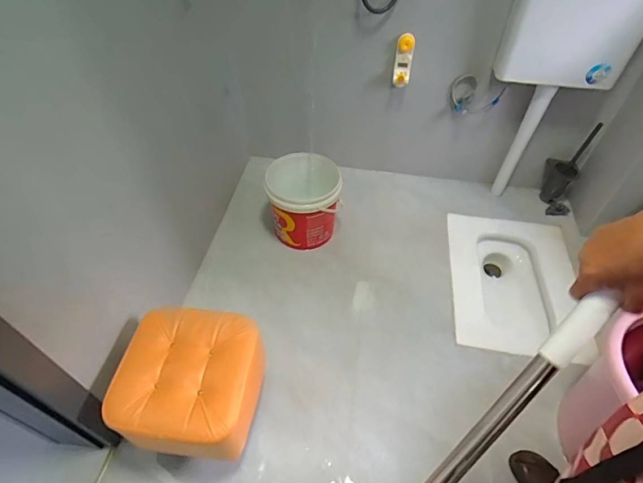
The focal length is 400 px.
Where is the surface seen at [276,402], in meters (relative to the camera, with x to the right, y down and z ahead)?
(-0.132, 0.467, 1.153)

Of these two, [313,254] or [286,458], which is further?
[313,254]

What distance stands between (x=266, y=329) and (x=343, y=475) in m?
0.52

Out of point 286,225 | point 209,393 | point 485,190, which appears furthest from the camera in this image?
point 485,190

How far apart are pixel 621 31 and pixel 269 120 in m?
1.12

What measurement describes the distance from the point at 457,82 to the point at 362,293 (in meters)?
0.86

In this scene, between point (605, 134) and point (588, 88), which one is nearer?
point (588, 88)

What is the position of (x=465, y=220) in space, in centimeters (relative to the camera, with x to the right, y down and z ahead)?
(61.4, -9.0, 169.2)

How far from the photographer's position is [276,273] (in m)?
1.49

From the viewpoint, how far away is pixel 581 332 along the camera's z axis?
0.41 m

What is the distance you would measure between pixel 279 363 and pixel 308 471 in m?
0.33

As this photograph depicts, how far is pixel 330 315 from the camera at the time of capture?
57.77 inches

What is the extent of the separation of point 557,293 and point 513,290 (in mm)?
173

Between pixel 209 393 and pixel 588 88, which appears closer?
pixel 209 393

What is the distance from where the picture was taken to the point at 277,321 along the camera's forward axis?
1.40 metres

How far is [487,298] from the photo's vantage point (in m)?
1.64

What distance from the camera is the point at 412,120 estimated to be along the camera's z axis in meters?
1.65

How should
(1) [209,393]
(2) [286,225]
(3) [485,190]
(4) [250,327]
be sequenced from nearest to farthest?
(1) [209,393]
(4) [250,327]
(2) [286,225]
(3) [485,190]

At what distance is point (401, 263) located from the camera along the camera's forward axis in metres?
1.60

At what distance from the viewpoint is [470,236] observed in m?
1.67

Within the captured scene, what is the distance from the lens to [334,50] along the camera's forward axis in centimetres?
126.0

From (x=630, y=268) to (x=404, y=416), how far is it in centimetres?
88.1

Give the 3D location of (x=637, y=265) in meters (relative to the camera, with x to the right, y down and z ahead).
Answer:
(0.293, 0.022, 0.368)
